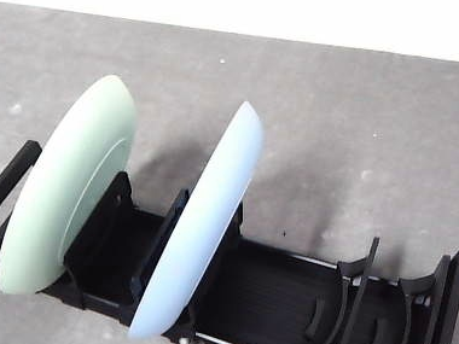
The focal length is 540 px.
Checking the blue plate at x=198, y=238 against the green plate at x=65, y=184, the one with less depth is the blue plate.
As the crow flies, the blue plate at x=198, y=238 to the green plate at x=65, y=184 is 11.4 centimetres.
